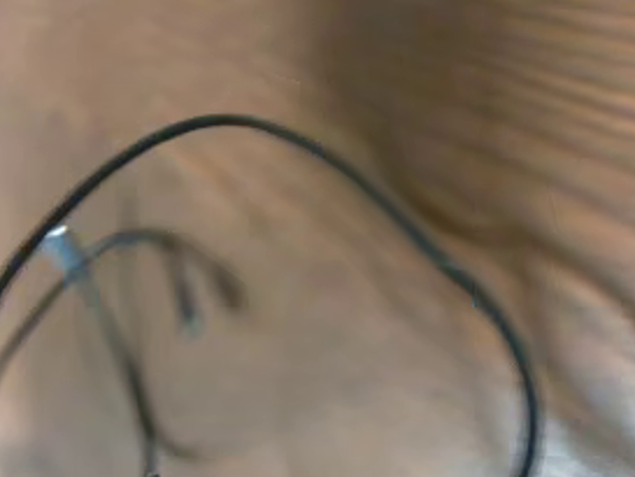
Tell me how far into the scene point column 75, row 77 sits, measured from the camera. Roughly is fine.
=> Somewhere near 490 millimetres.
How far does the camera sit from point column 257, row 380? Roughly is fine.
=> Maybe 322 millimetres.
depth of point column 108, row 75
Roughly is fine.
=> Close to 455 millimetres.
Which object has the greater depth, point column 364, row 233 or point column 277, row 54?
=> The farther one is point column 277, row 54.
I'd like the distance from the camera to point column 147, row 361. Roughly is fine.
=> Point column 147, row 361 sits about 391 millimetres away.
How far is point column 147, row 145 from where the picture was taken? Roughly is fine.
=> Its depth is about 413 millimetres.
How far are point column 75, row 77 and point column 257, row 380 from each other? Roughly is fine.
=> 256 millimetres or so.
